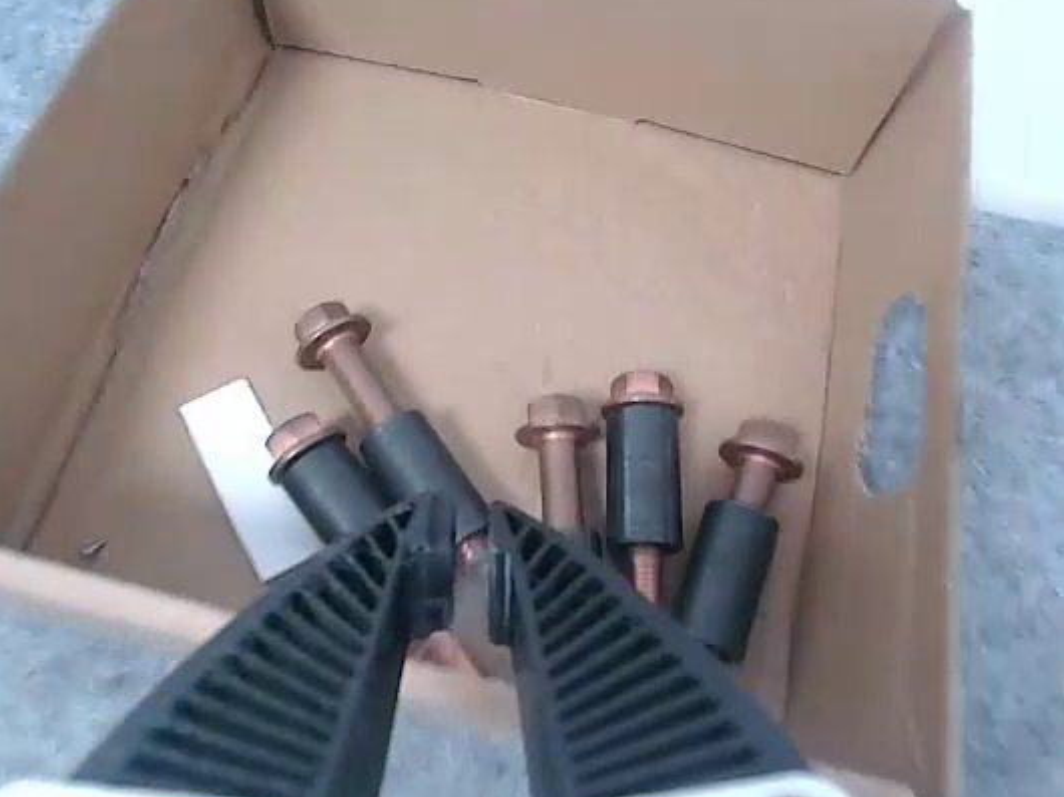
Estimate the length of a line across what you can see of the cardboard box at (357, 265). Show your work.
Physical size ≈ 19.7 cm
Endpoints: (0, 183), (957, 403)
Size in the image = √((957 - 0)² + (403 - 183)²) = 982 px
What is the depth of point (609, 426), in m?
0.230
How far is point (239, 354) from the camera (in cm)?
24.0
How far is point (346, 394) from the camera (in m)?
0.233
